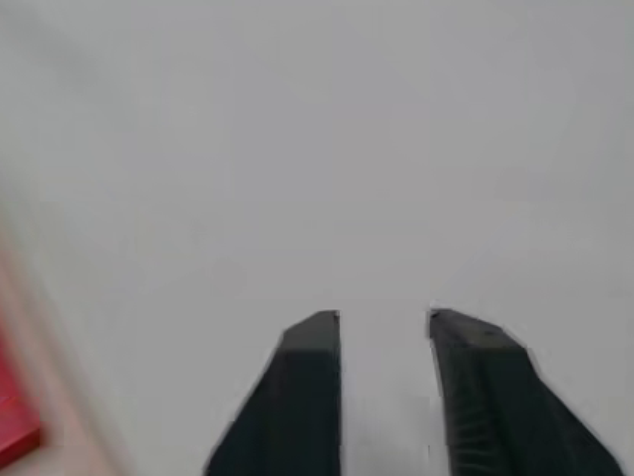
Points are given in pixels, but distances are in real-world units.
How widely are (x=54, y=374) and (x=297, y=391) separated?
0.375ft

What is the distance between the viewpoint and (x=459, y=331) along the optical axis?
3.30 inches

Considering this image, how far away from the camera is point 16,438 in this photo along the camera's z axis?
14.4 cm

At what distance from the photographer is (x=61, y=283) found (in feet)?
0.597

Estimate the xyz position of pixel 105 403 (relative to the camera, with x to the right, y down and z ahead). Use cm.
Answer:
(-5.7, 4.5, 16.1)

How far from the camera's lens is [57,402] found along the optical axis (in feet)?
0.512

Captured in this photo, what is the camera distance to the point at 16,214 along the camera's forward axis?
19.5 centimetres

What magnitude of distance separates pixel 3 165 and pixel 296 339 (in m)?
0.166

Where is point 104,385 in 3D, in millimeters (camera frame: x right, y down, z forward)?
(-58, 41, 164)

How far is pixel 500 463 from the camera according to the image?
6.4 centimetres

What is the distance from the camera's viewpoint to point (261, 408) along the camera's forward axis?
0.230 feet

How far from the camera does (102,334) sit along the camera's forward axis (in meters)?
0.173

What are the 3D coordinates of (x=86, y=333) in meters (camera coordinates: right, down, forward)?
(-0.067, 0.028, 0.173)

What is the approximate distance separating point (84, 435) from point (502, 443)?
12.2 centimetres

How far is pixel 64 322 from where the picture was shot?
174 millimetres
